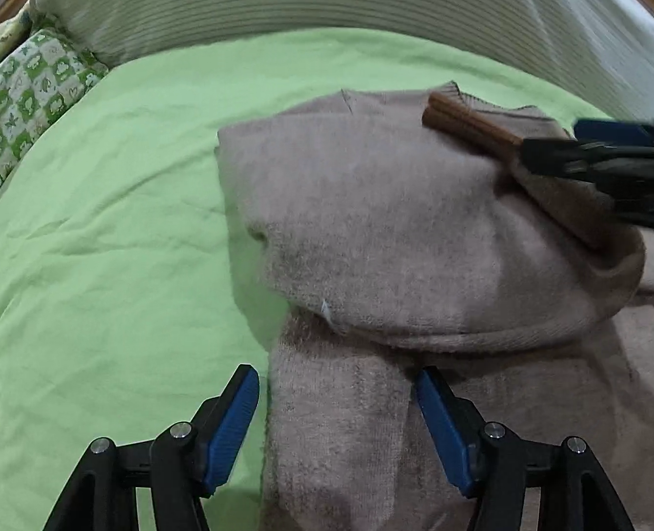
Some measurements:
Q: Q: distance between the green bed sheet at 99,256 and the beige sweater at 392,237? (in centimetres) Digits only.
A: 16.5
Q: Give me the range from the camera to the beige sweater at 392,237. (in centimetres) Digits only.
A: 11.2
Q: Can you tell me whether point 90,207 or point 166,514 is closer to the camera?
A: point 166,514
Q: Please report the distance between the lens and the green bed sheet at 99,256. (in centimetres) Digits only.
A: 14.3
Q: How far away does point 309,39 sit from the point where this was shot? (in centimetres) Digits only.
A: 27.1
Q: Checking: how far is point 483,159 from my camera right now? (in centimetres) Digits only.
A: 14.0
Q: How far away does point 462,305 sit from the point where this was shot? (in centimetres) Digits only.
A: 10.4
